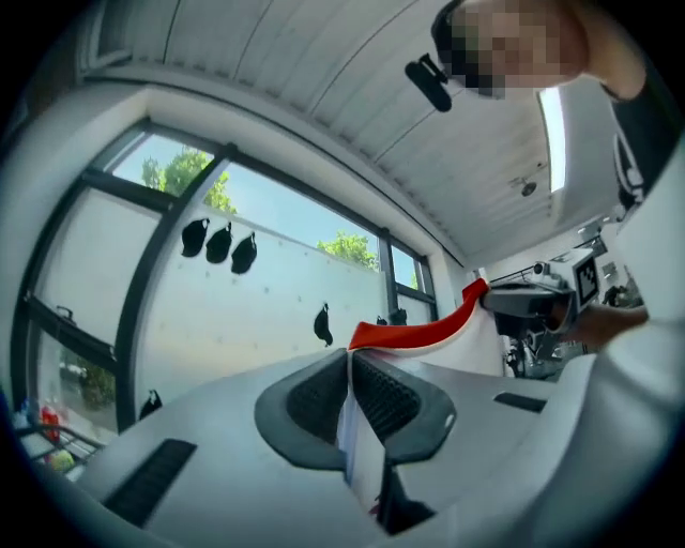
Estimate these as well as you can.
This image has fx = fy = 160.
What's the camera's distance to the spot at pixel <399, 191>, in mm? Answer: Roughly 1492 millimetres.
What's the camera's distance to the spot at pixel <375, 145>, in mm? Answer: Roughly 1208 millimetres.
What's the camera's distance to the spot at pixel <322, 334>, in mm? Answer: Roughly 998 millimetres.
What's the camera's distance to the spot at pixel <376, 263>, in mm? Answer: Roughly 1597 millimetres.
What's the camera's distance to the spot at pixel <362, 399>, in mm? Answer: Roughly 87 millimetres.
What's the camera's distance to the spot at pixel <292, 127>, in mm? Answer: Roughly 924 millimetres.
